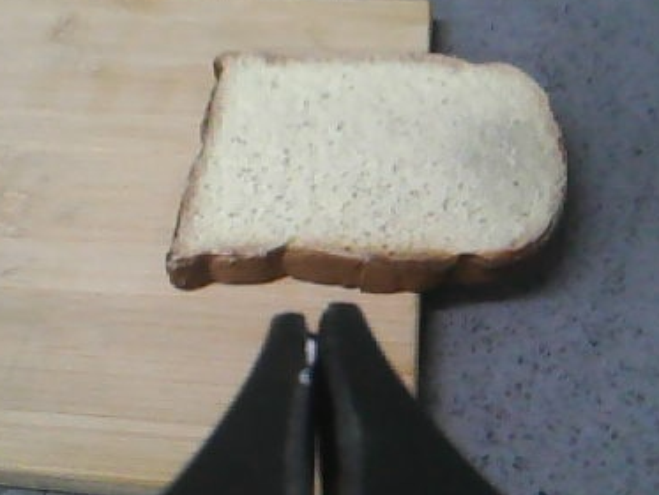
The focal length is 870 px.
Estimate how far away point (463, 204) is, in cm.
30.2
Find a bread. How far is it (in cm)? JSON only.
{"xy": [371, 174], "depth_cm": 31.3}
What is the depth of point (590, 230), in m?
0.330
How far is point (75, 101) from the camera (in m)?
0.374
